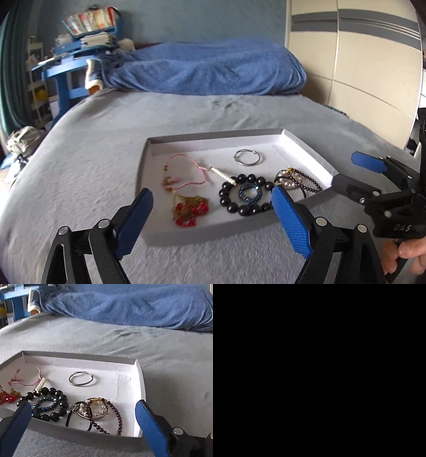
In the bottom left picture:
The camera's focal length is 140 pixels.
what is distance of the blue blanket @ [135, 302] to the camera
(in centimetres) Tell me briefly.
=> The blue blanket @ [135, 302] sits 82.6 centimetres from the camera.
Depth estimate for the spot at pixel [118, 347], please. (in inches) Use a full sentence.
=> From the lens, the spot at pixel [118, 347] is about 18.2 inches away.
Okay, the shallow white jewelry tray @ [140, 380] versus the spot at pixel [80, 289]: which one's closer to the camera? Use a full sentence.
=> Measured from the camera, the closer of the shallow white jewelry tray @ [140, 380] and the spot at pixel [80, 289] is the shallow white jewelry tray @ [140, 380].
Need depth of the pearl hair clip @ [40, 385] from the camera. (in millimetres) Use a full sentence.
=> Looking through the camera, the pearl hair clip @ [40, 385] is about 258 millimetres away.
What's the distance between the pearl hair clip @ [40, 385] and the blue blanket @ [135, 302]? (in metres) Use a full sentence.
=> The pearl hair clip @ [40, 385] and the blue blanket @ [135, 302] are 0.797 metres apart.
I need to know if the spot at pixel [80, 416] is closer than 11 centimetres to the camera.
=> no
